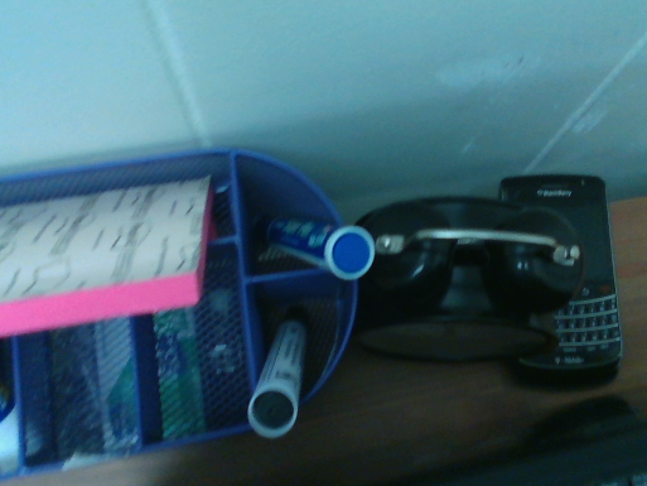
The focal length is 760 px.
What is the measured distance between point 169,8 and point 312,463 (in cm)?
24.9

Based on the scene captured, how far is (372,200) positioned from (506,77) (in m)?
0.15

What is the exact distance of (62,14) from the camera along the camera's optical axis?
215mm

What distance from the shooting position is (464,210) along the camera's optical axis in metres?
0.32

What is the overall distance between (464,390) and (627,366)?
88 mm

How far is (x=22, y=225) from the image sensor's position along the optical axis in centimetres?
31.2

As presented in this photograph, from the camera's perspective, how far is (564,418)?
0.40 m

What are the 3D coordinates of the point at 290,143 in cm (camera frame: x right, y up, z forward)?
(-1.5, 4.4, 33.8)

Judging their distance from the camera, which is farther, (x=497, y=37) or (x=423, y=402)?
(x=423, y=402)

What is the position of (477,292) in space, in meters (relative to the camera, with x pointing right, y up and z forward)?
(0.063, -0.020, 0.312)

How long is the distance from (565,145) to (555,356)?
0.12m

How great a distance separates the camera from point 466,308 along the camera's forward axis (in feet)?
1.01

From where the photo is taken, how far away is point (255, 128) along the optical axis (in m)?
0.32

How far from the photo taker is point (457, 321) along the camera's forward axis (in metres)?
0.31

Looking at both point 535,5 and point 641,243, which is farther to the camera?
point 641,243

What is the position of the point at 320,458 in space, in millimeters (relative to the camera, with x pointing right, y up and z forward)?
(-1, -109, 391)

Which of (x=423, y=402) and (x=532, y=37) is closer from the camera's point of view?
(x=532, y=37)

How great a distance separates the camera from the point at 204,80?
26.6 cm

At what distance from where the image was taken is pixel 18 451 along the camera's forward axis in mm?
301

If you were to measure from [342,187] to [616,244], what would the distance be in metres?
0.15

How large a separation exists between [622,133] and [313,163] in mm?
180
